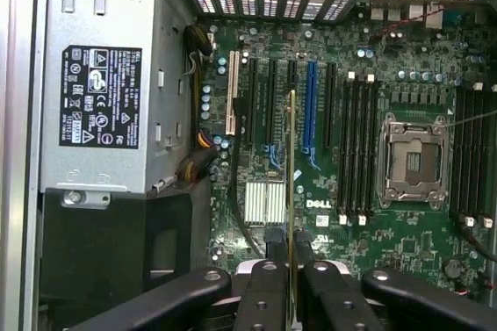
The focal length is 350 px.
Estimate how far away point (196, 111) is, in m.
0.360
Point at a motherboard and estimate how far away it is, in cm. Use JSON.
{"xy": [397, 96], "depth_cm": 36.8}
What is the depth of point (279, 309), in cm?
8.3
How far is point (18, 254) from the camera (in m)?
0.372
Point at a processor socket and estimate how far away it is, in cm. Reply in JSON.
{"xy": [414, 148], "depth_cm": 37.2}
